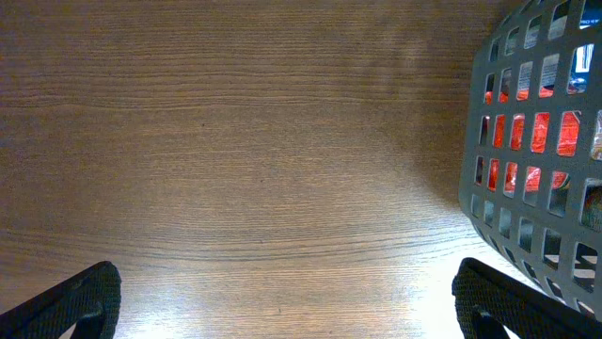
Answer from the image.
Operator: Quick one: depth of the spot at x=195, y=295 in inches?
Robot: Approximately 13.2 inches.
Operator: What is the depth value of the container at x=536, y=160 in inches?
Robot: Approximately 8.2 inches.
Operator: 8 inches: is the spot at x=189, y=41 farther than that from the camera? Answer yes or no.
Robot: Yes.
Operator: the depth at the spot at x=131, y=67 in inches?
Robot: Approximately 11.8 inches.
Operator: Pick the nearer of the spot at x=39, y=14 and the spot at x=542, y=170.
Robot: The spot at x=542, y=170.
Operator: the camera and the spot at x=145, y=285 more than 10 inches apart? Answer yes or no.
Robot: Yes.
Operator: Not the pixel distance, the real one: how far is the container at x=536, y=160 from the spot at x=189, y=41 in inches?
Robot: Approximately 12.2 inches.
